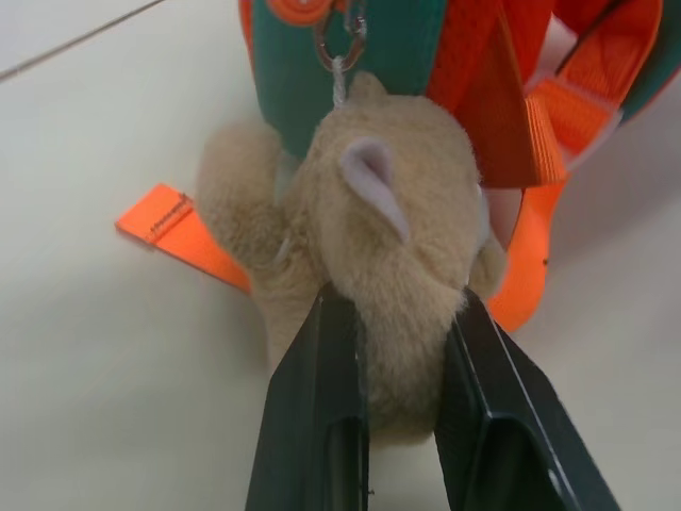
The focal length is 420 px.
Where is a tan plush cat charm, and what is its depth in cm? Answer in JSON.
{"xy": [372, 246], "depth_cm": 7.4}
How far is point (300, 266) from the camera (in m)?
0.09
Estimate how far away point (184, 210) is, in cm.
16.5
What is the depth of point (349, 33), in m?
0.10
